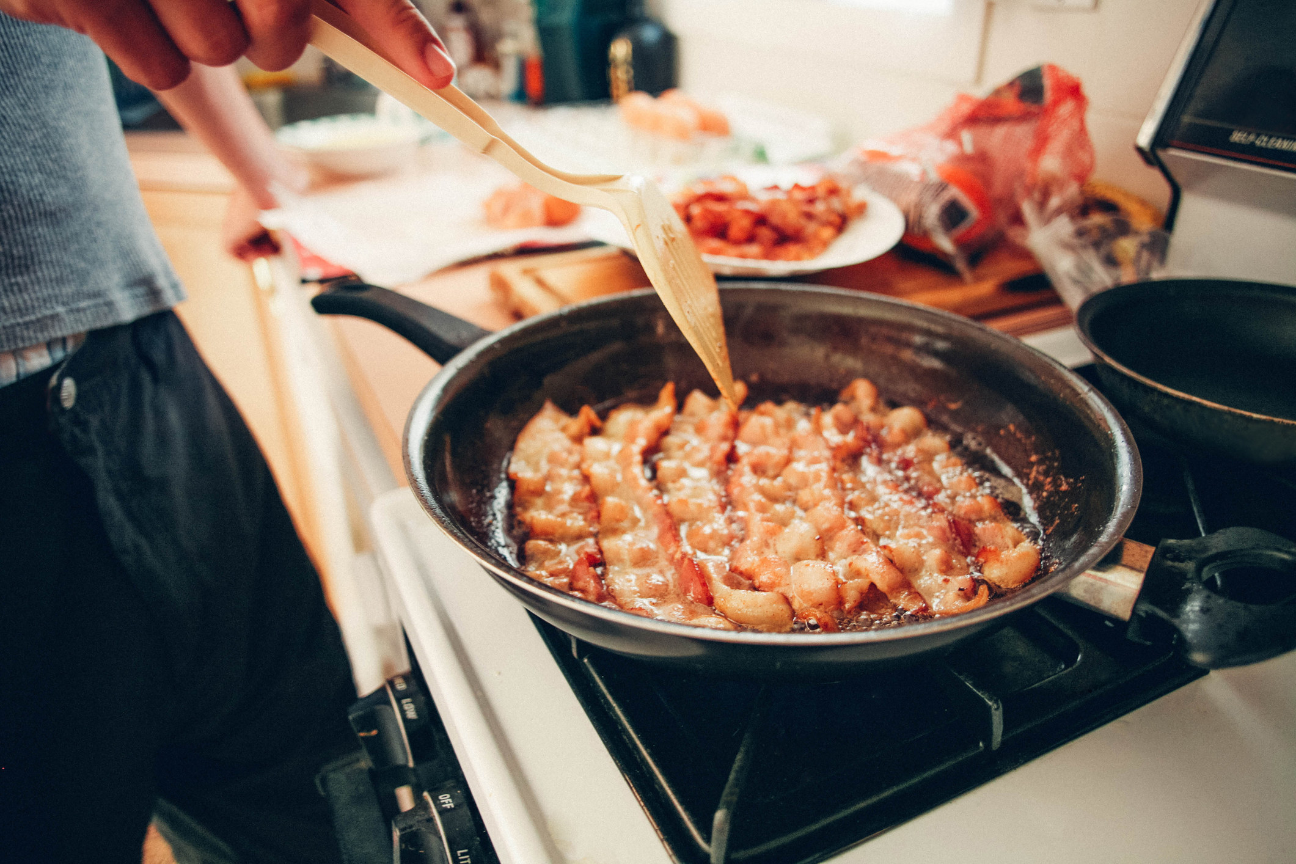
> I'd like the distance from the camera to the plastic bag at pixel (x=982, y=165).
About 68.8 centimetres
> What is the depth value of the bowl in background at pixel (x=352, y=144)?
About 98.2 centimetres
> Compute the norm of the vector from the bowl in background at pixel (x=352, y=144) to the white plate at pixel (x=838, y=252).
About 61.5 centimetres
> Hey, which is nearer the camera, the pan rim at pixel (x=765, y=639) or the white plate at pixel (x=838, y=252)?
The pan rim
